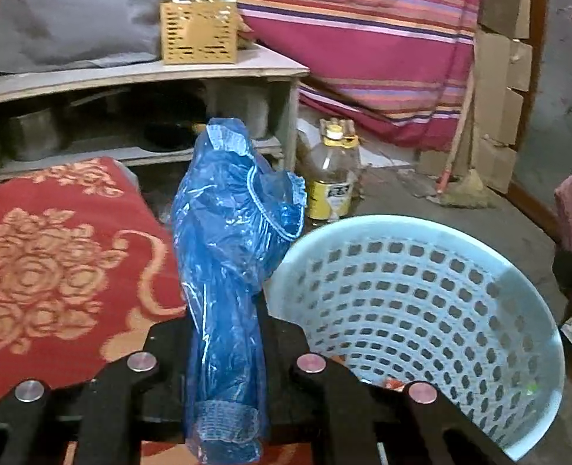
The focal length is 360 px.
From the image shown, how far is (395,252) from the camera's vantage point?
1.158 ft

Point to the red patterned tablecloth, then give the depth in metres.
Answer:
(13, 266), 0.254 metres

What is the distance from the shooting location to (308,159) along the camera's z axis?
43.66 inches

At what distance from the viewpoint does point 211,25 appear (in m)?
0.614

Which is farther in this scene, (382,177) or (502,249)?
(382,177)

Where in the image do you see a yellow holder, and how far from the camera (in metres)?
(199,33), 0.618 metres

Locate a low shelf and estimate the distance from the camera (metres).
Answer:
(131, 77), 0.593 metres

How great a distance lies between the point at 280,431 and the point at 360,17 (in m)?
1.214

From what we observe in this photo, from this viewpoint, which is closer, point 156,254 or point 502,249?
point 156,254

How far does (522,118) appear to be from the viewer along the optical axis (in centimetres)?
129.6

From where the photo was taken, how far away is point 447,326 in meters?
0.361

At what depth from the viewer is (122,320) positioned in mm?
232

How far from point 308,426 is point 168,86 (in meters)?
0.931

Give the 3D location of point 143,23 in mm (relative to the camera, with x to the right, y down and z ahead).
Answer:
(-277, -425, 610)

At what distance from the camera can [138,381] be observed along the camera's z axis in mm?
68

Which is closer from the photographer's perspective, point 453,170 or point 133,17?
point 133,17

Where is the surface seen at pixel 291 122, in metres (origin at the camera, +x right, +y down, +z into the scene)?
(0.017, -0.236, 0.768)

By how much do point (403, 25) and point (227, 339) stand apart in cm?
130.9

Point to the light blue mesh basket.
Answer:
(449,301)

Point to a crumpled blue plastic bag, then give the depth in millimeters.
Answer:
(234, 254), 99 millimeters

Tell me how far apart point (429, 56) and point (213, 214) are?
4.571 ft

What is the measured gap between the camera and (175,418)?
0.064m
